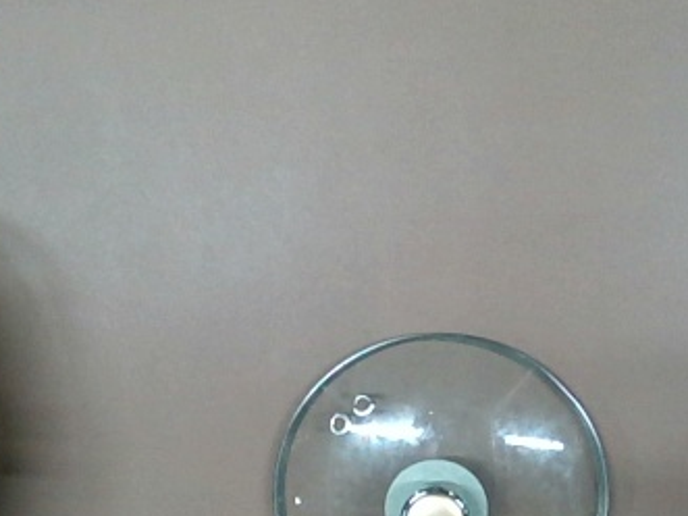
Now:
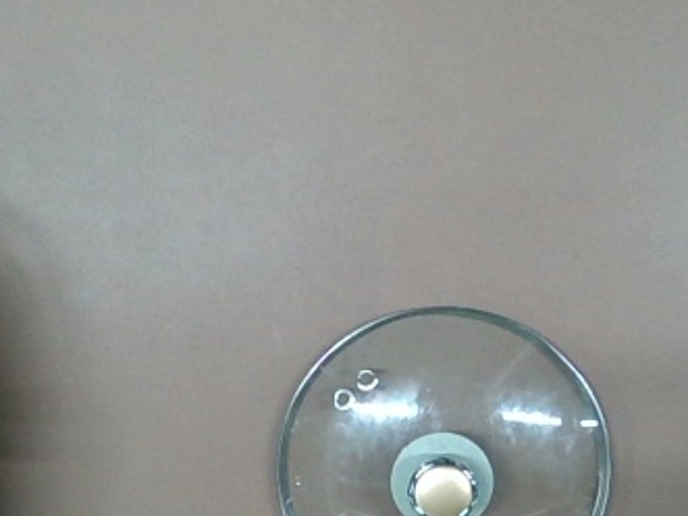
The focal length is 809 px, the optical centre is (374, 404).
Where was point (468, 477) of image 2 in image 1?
[461, 506]
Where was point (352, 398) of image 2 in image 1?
[348, 423]
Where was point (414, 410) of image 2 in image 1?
[410, 436]
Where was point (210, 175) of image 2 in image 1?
[212, 199]
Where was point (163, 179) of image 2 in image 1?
[165, 203]
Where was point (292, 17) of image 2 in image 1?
[294, 43]
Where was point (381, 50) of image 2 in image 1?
[382, 76]
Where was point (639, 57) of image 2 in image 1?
[643, 83]
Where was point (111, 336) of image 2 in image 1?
[113, 356]
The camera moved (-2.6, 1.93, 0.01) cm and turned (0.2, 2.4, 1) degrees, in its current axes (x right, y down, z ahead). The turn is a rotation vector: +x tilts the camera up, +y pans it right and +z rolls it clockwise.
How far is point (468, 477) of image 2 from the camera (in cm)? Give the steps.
In image 1: (461, 506)
Lens distortion: small
Without the rotation = (461, 506) rotated by (-0.2, -2.4, -1) degrees = (429, 507)
Shift in x = 429 - 468 = -39 px
Pixels from centre = 429 - 374 = 55 px
Depth = (focal length * move right - pixels from centre * move ahead) / shift = (809 * (-2.6) - 55 * 0.01) / (-39) = (-2103.4 - 0.55) / (-39) = -2103.95 / (-39) = 53.9 cm
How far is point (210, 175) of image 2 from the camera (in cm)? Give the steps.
In image 1: (212, 199)
Lens distortion: small
Without the rotation = (212, 199) rotated by (-0.2, -2.4, -1) degrees = (173, 203)
Shift in x = 173 - 210 = -37 px
Pixels from centre = 173 - 374 = -201 px
Depth = (focal length * move right - pixels from centre * move ahead) / shift = (809 * (-2.6) - (-201) * 0.01) / (-37) = (-2103.4 - (-2.01)) / (-37) = -2101.39 / (-37) = 56.8 cm
